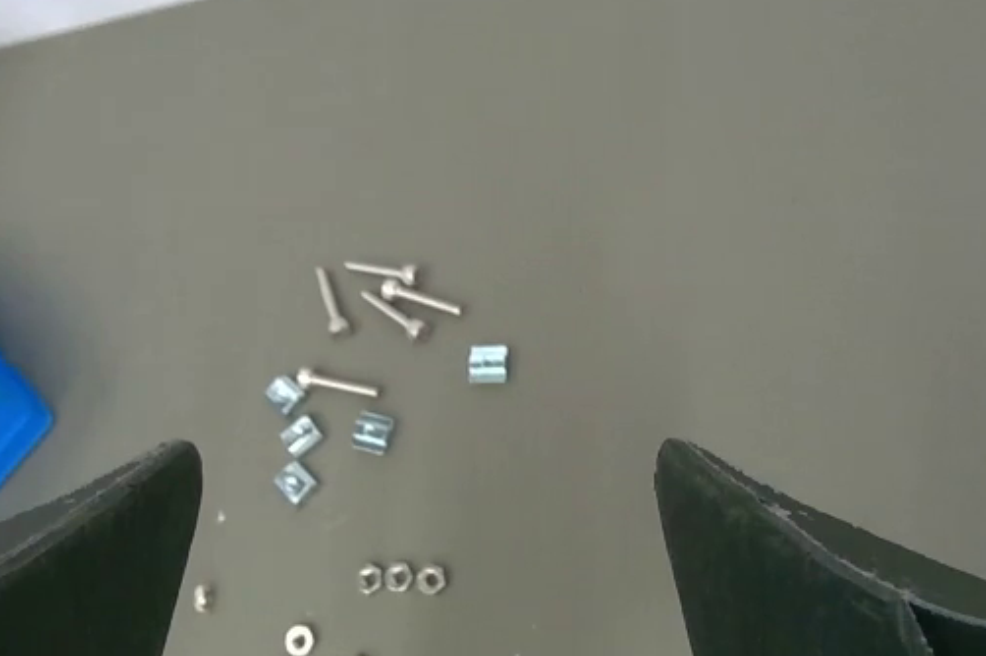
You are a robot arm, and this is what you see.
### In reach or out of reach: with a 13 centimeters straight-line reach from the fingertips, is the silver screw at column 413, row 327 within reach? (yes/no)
no

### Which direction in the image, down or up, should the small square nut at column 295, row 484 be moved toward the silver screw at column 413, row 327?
up

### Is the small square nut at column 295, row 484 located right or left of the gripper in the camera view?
left

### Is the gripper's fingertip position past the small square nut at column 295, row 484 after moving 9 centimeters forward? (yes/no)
no

